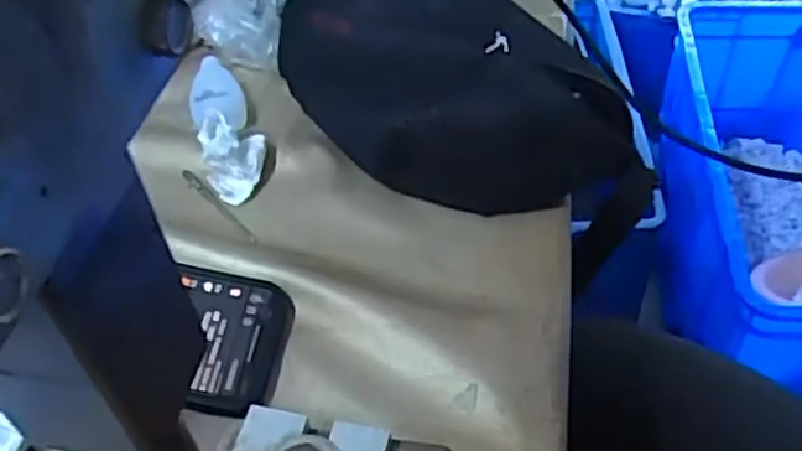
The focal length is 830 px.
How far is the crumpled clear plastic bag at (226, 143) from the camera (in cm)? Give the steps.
Edge pixels: (209, 55), (246, 201)
Physical size: about 9.7 cm
Apparent size = sqrt((246 - 209)^2 + (201 - 55)^2) = 151 px
Depth = focal length * physical size / apparent size = 830 * 9.7 / 151 = 53.3 cm
